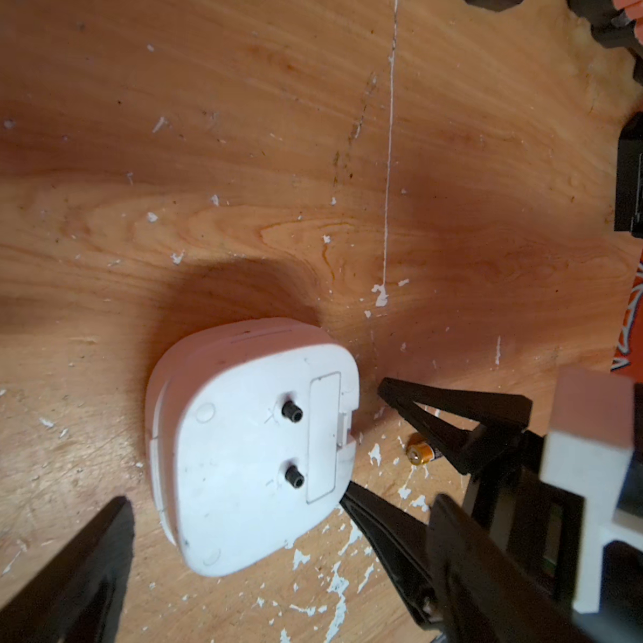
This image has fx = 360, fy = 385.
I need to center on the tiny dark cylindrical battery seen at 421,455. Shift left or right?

Right.

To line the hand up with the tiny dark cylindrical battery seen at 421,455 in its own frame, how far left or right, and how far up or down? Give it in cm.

Right: 10.3 centimetres, down: 12.1 centimetres.

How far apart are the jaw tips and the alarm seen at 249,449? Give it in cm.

About 4.4 centimetres.

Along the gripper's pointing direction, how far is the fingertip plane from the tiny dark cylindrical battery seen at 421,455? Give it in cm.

About 12.9 centimetres.

